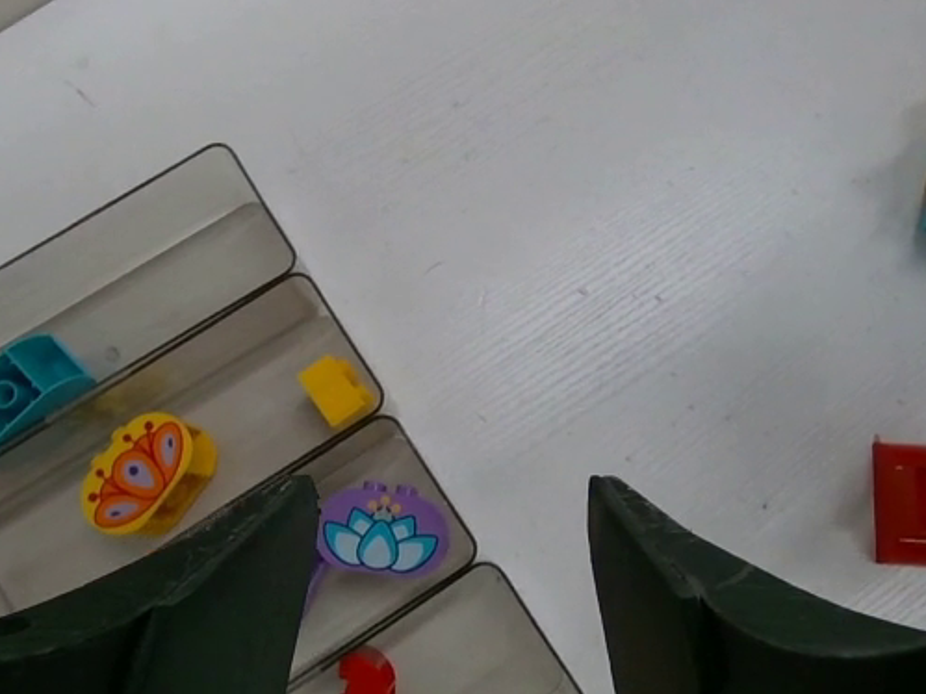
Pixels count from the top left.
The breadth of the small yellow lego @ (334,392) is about 2.7cm.
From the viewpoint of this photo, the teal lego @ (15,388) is 34.3cm away.
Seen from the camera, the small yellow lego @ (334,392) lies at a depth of 34.8cm.
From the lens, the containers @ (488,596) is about 36.7cm away.
